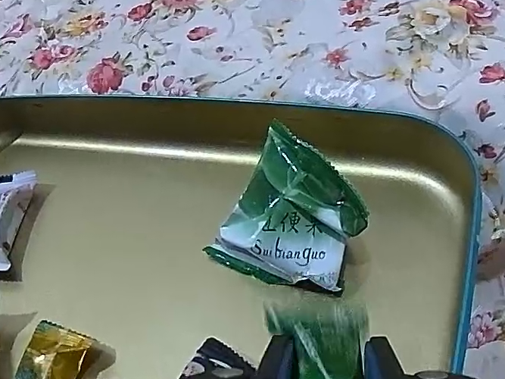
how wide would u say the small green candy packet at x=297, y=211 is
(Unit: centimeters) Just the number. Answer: 4.8
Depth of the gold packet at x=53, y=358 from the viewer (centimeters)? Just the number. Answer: 20.7
